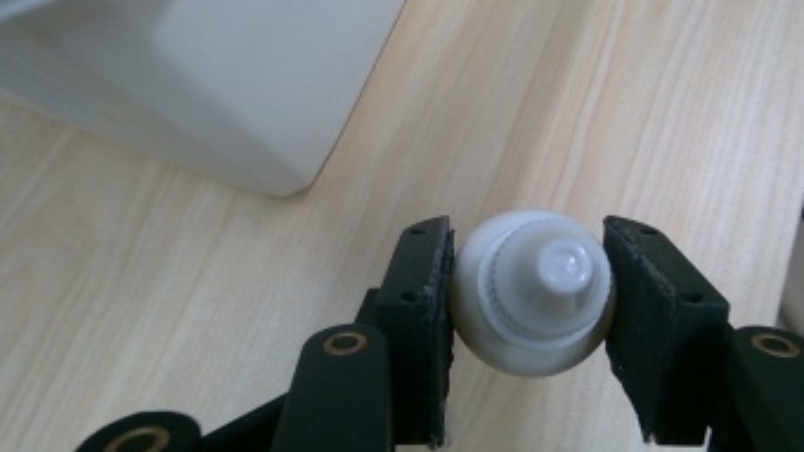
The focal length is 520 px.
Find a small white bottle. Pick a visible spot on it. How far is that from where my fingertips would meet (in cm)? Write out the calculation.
Where the fingertips would meet: at (526, 259), depth ≈ 11.4 cm
Small white bottle: at (533, 292), depth ≈ 8.2 cm
Forward = object depth - fingertip depth = 8.2 - 11.4 = -3.2 cm
Right of the fingertips ≈ -0.1 cm
Down from the fingertips ≈ 0.3 cm
Straight-line distance = √(forward² + right² + down²) = √((-3.2)² + (-0.1)² + 0.3²) = 3.2 cm
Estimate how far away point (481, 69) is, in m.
0.193
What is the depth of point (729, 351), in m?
0.070
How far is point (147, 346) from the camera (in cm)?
17.2
